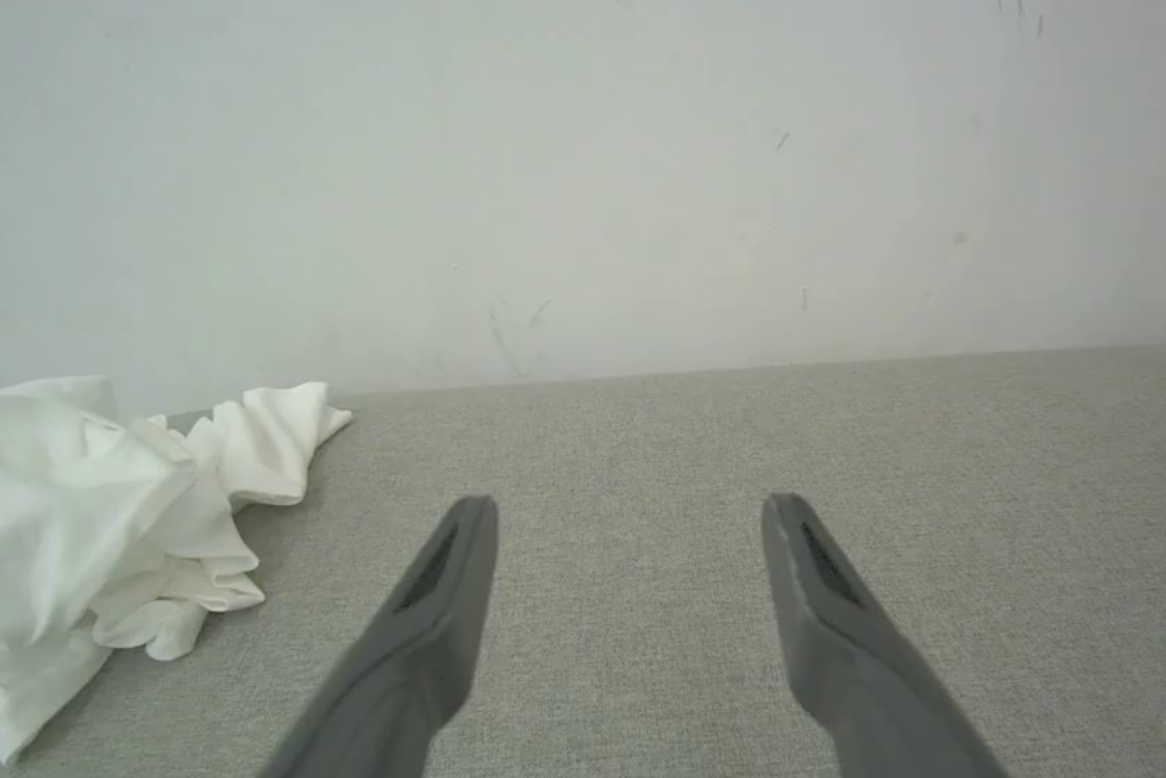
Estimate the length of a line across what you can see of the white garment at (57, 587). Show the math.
Actual span ≈ 13.1 cm
Endpoints: (57, 379), (57, 710)
Apparent span = 710 − 379 = 331 px
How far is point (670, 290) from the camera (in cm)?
58.3
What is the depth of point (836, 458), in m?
0.361
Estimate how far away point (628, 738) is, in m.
0.234
